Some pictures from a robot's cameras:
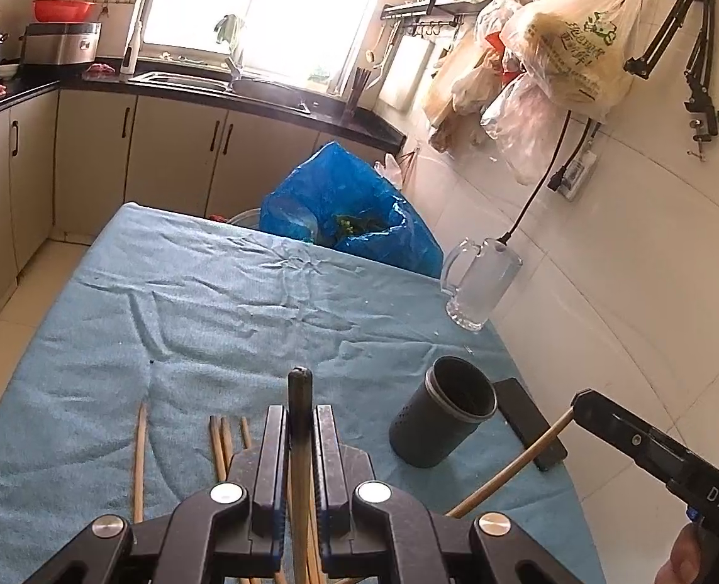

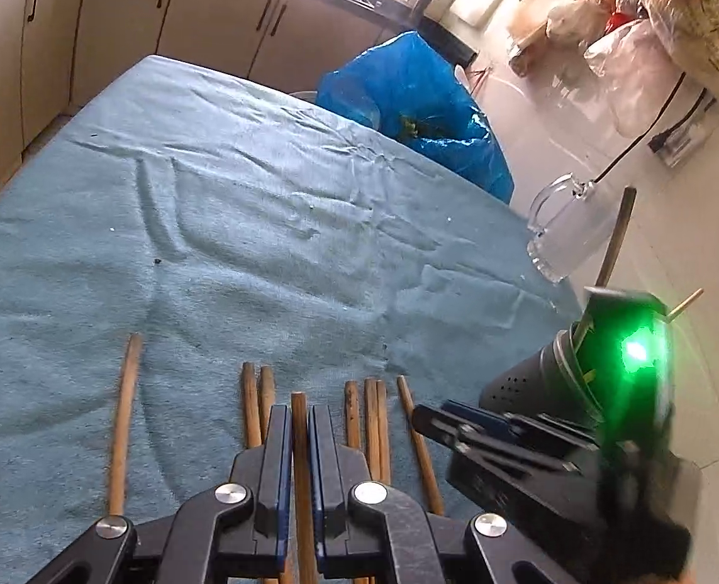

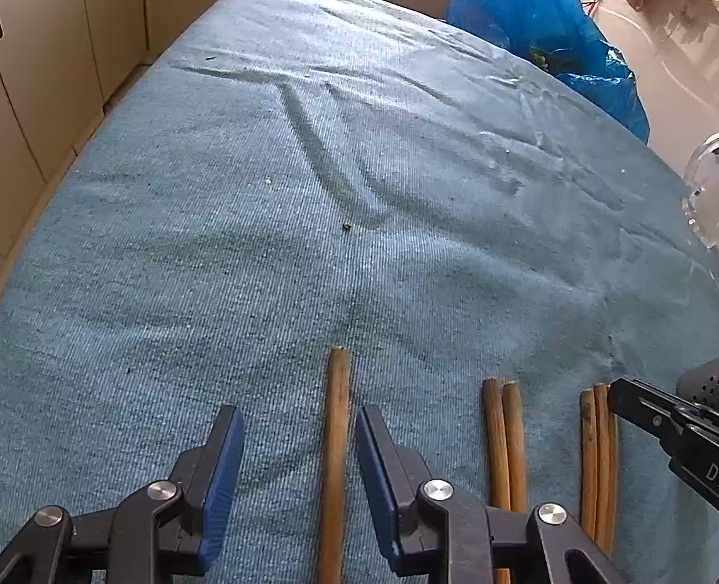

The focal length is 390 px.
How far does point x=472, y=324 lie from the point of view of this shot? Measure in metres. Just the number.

0.170

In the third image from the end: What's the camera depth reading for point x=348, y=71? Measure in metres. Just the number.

1.813

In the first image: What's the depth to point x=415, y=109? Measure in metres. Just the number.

1.481

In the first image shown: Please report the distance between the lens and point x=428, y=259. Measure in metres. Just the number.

0.934

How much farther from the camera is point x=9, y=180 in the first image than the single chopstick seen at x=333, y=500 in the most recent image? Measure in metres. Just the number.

0.749

